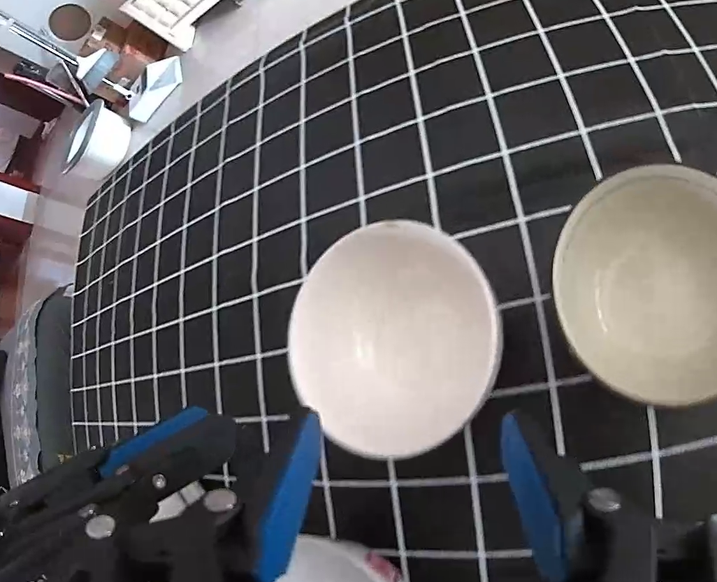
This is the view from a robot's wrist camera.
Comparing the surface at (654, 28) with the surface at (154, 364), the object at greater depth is the surface at (154, 364).
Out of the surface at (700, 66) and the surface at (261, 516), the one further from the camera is the surface at (700, 66).
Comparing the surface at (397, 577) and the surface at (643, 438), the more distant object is the surface at (397, 577).
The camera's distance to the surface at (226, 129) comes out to 39 cm.
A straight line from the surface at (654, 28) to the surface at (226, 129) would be 38 cm long.
